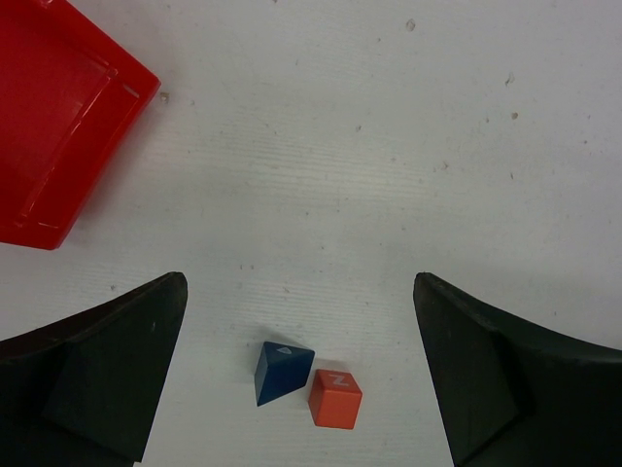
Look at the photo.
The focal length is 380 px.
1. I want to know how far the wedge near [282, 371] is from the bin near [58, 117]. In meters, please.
0.217 m
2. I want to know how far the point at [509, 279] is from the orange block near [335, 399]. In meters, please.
0.179 m
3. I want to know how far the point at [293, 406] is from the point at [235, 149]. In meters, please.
0.198 m
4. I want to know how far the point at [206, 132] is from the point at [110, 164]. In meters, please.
0.065 m
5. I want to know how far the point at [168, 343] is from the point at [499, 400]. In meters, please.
0.105 m
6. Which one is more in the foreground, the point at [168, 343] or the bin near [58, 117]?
the point at [168, 343]
